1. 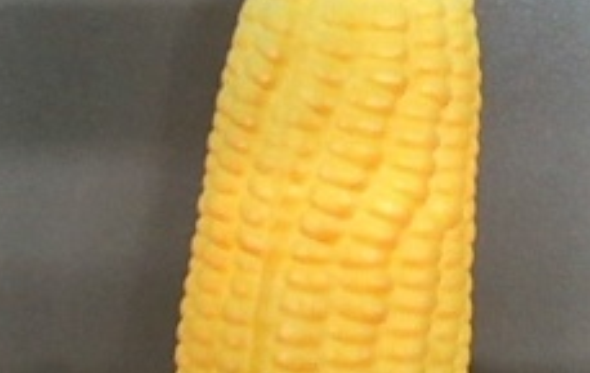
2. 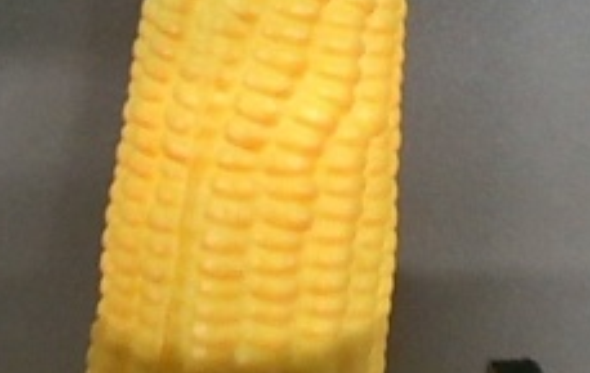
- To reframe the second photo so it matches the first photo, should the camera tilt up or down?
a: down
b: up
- b
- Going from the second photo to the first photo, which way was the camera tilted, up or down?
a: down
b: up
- b
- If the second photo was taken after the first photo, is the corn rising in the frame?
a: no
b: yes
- b
